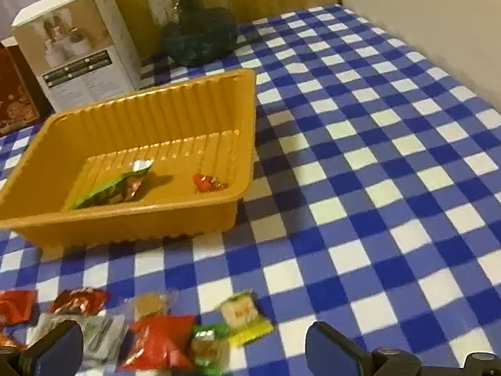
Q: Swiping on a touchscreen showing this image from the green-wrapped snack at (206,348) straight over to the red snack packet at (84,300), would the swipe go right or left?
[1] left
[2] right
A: 1
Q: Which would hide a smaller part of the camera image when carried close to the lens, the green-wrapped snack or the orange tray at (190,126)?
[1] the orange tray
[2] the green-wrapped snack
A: 2
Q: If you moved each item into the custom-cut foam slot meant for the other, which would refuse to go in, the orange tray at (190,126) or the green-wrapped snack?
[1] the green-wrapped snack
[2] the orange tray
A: 2
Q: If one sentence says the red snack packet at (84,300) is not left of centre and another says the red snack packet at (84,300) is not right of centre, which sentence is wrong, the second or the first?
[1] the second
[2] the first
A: 2
